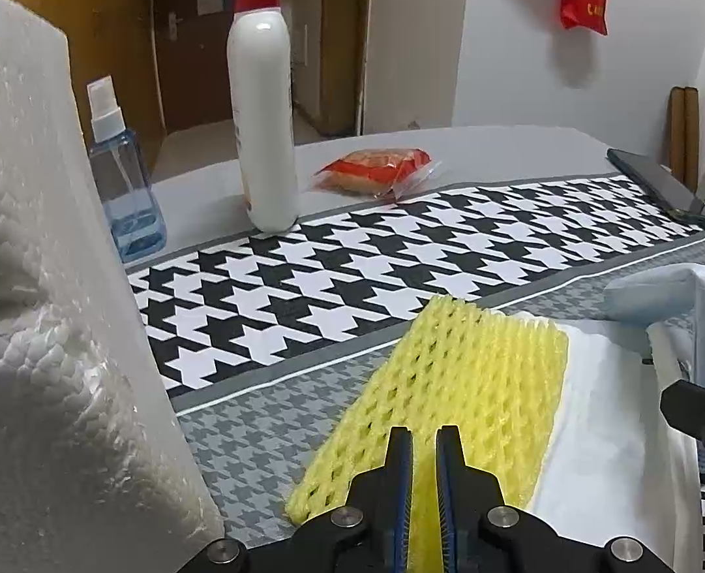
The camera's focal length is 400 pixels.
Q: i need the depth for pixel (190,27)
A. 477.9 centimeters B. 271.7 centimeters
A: B.
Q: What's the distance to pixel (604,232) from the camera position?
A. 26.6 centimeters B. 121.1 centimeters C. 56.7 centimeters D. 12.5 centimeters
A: A.
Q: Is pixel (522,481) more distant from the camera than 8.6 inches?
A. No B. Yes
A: A.
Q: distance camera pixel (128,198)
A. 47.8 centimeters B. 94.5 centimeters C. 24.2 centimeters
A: C.
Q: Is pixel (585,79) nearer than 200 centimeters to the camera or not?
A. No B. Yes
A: B.
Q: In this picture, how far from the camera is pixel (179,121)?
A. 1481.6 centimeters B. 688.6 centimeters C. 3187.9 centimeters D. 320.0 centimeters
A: D.
